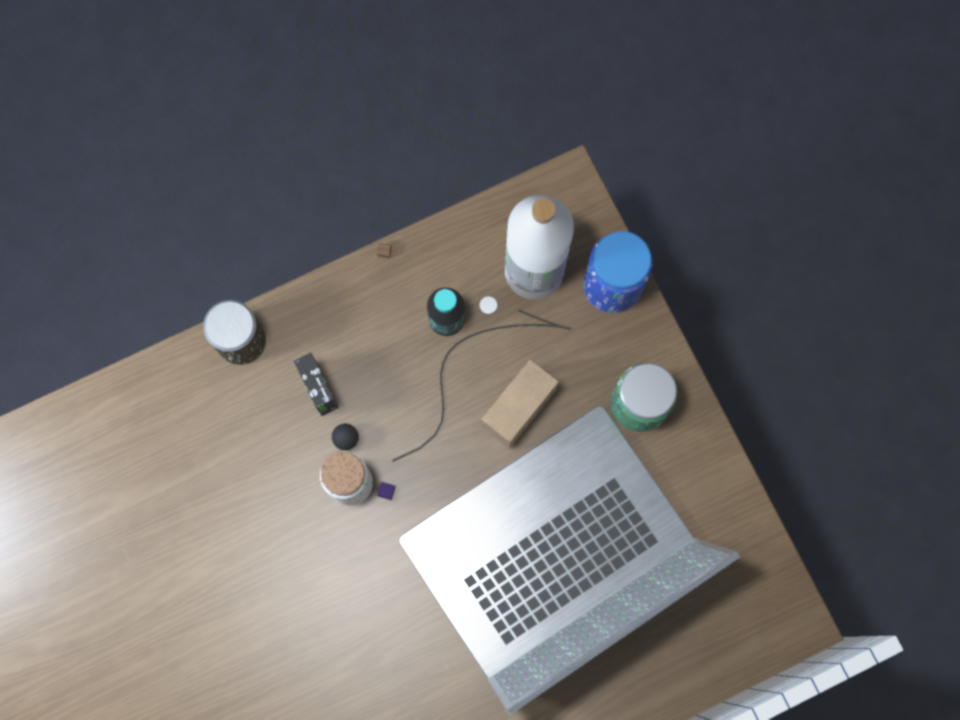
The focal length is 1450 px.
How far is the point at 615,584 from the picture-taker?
6.775ft

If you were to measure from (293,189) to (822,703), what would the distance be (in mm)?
1457

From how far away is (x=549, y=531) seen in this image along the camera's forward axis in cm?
207.9

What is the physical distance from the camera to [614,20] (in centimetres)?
303.8

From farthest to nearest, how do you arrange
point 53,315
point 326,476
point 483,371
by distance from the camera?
point 53,315
point 483,371
point 326,476

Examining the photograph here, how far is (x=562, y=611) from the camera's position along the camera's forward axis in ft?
6.751

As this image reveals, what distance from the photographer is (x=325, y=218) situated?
2.953 m

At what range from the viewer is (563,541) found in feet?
6.814

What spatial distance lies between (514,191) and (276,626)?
73.2cm

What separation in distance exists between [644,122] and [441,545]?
1254 mm

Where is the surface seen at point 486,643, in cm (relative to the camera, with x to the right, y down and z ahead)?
(0.9, 40.1, 204.9)

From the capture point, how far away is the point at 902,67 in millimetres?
3018

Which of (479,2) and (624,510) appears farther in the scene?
(479,2)

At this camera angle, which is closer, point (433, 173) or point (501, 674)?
point (501, 674)

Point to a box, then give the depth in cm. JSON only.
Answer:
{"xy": [519, 404], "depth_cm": 205.3}

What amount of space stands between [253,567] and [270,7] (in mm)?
1420

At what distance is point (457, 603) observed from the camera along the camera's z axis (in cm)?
206.0

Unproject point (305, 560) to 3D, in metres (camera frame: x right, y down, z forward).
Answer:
(-0.251, 0.288, 2.083)

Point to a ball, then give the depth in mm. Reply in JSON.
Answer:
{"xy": [345, 436], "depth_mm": 2078}
